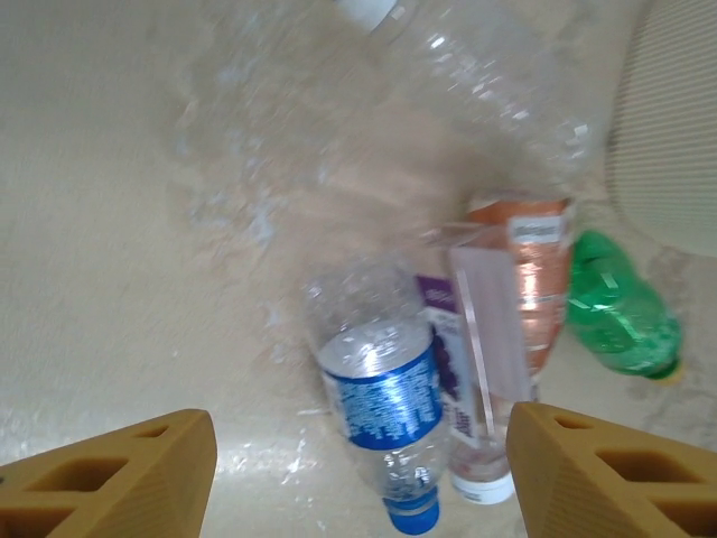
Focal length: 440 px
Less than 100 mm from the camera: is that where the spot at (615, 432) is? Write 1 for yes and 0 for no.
1
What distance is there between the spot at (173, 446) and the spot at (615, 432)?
77 mm
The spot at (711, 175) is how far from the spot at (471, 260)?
195 mm
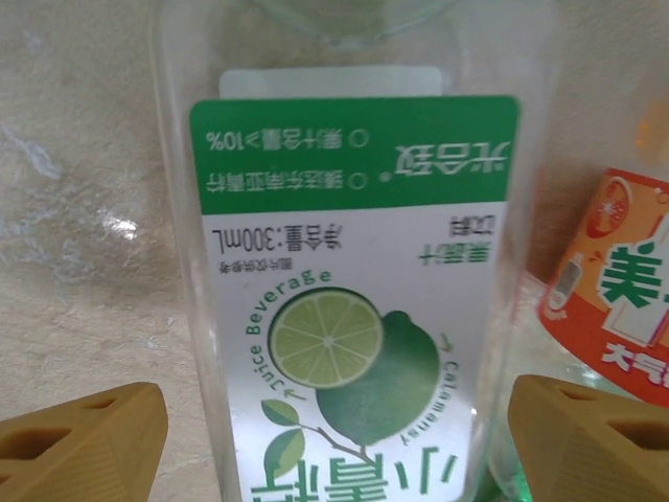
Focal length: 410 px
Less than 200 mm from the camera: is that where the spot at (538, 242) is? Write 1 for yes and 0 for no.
1
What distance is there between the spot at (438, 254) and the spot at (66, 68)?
91 mm
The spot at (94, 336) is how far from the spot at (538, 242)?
134 mm
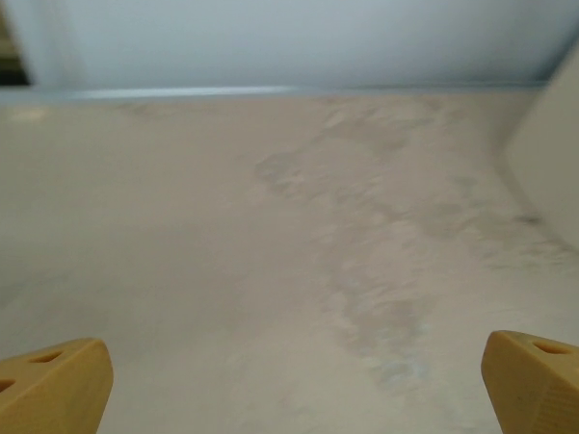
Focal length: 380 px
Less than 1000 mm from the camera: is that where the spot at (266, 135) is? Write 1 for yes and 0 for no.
1
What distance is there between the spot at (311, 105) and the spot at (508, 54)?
475 mm
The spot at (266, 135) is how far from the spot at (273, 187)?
91 mm
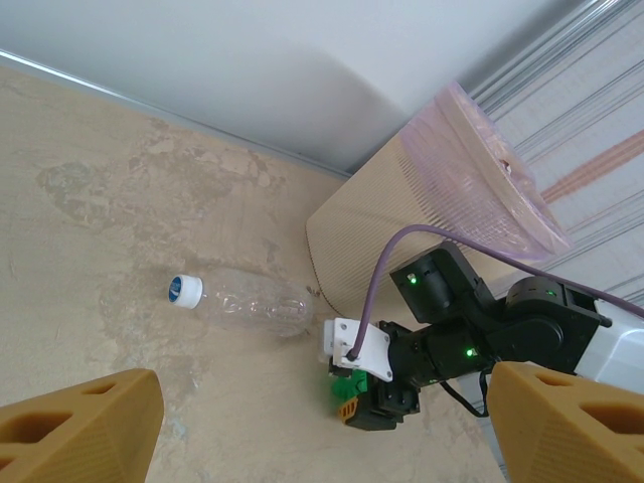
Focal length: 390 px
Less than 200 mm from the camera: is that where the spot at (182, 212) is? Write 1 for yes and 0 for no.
0
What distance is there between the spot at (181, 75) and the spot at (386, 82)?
399 mm
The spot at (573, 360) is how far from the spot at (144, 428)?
340 mm
